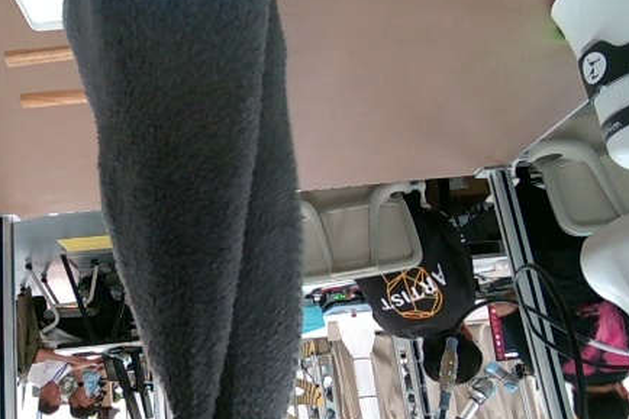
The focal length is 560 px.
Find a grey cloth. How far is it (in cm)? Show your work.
Pixel: (194, 190)
Edges: (100, 195), (297, 180)
Size in pixels = √((297 - 100)² + (195 - 180)²) = 198 px
Actual size ≈ 5.7 cm
Depth = focal length × actual size / size in pixels = 560 × 5.7 / 198 = 16.1 cm
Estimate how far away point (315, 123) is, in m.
0.950
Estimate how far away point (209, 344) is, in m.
0.146
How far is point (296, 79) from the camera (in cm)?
81.2
